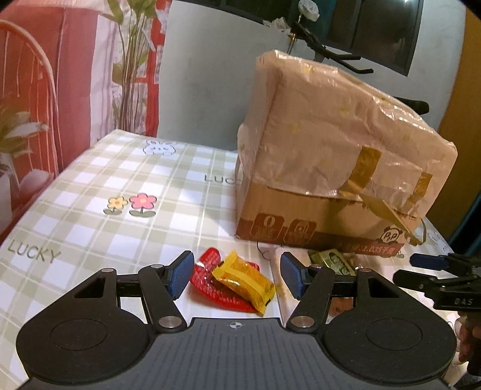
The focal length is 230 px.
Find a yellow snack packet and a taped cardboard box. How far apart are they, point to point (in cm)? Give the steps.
Yellow snack packet: at (234, 272), depth ≈ 22.8 cm
Taped cardboard box: at (338, 165), depth ≈ 21.9 cm
Difference across the image ≈ 15.7 cm
Depth difference = 22.8 − 21.9 = 0.9 cm
Straight-line distance = √(difference across the image² + depth difference²) = √(15.7² + 0.9²) = 15.7 cm
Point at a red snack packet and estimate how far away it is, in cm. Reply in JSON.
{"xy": [203, 279], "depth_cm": 21.7}
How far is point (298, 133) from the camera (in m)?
0.202
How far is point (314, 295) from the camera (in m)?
0.077
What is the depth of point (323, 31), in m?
1.318
